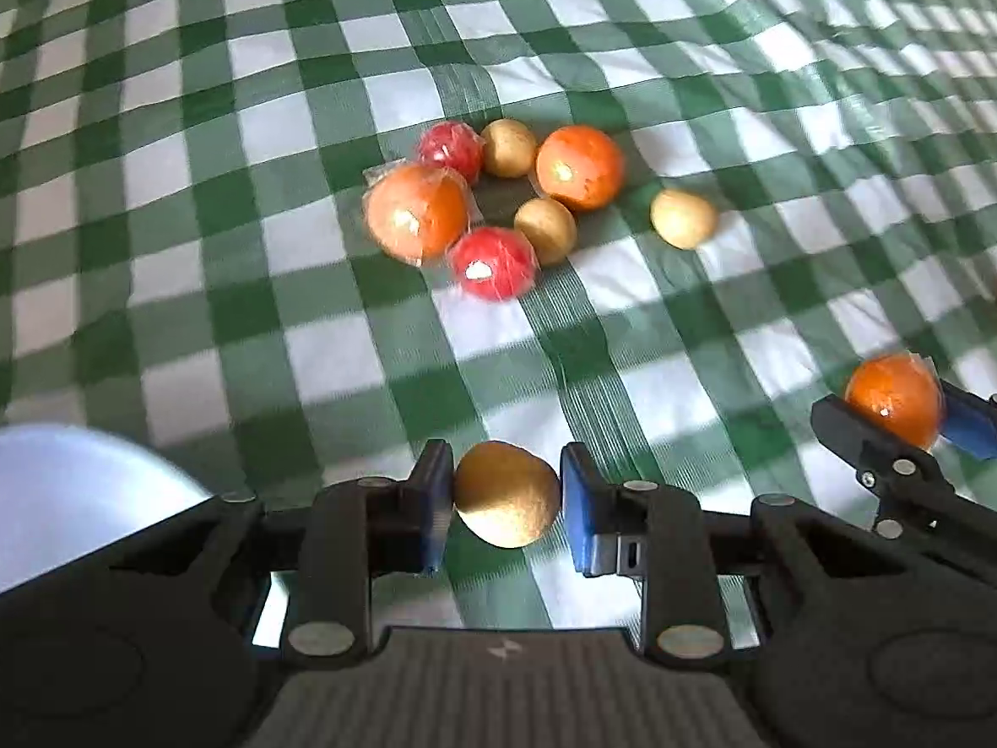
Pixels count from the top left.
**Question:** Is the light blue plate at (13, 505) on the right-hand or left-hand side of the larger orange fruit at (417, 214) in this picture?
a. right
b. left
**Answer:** b. left

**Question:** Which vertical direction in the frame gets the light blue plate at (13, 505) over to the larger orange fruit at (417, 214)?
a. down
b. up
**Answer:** b. up

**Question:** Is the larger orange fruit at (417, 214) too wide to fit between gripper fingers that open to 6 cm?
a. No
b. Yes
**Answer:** a. No

